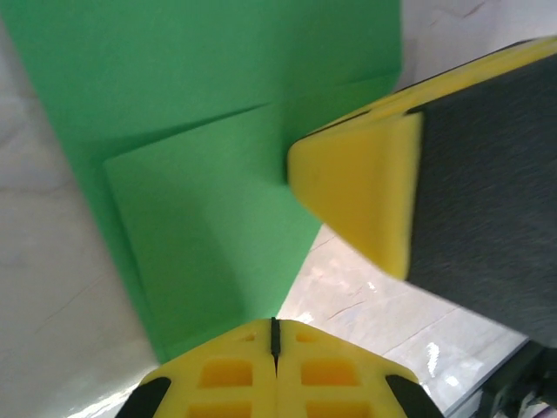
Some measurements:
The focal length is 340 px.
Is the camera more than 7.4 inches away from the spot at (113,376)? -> No
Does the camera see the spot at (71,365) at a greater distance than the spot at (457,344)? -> No
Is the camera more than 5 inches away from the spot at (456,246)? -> No
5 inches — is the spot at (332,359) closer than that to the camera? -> Yes
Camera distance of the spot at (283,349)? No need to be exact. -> 3 inches
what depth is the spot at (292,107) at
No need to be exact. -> 4 inches
